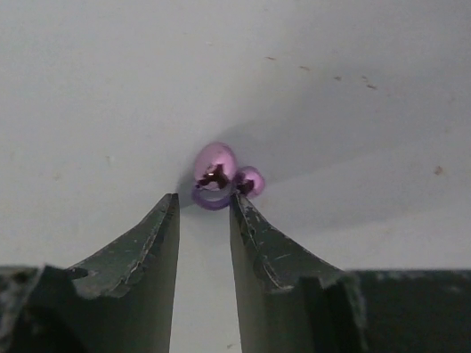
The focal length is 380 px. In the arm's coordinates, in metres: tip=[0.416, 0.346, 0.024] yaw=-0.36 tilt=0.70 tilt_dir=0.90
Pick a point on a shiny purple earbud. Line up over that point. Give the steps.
Shiny purple earbud: at (219, 177)
Going straight down, the gripper lands at: (201, 197)
Offset right in the image ~ 0.006 m
Offset up in the image ~ 0.009 m
Image right, in the arm's axes = (cos(yaw), sin(yaw)) = (cos(-0.36), sin(-0.36)) = (0.936, -0.352)
Image up, in the arm's axes = (-sin(yaw), cos(yaw)) = (0.352, 0.936)
Move = offset right * image right + offset up * image up = 0.006 * (0.936, -0.352) + 0.009 * (0.352, 0.936) = (0.009, 0.006) m
New position = tip + move = (0.416, 0.346) + (0.009, 0.006) = (0.425, 0.352) m
Distance to move = sqrt(0.009**2 + 0.006**2) = 0.011 m
Already lined up (within 0.02 m)? 0.011 < 0.02, so yes
